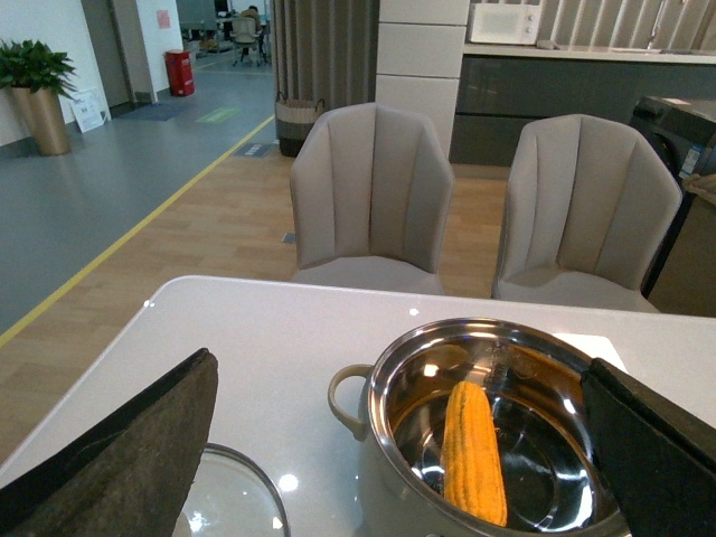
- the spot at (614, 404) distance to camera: 9 centimetres
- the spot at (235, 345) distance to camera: 66 centimetres
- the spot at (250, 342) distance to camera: 66 centimetres
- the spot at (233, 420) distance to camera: 54 centimetres
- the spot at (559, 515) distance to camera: 39 centimetres
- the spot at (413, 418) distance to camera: 45 centimetres
